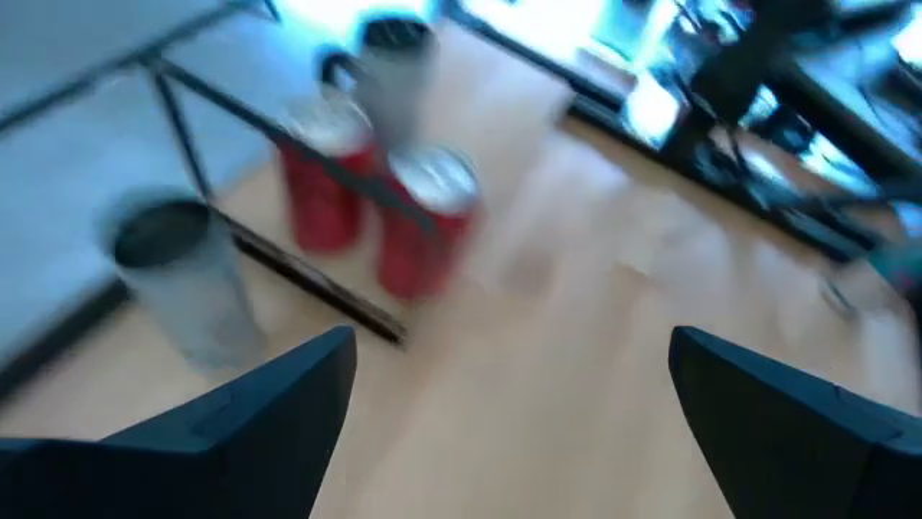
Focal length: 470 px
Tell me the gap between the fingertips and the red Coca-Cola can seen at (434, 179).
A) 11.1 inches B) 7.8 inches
B
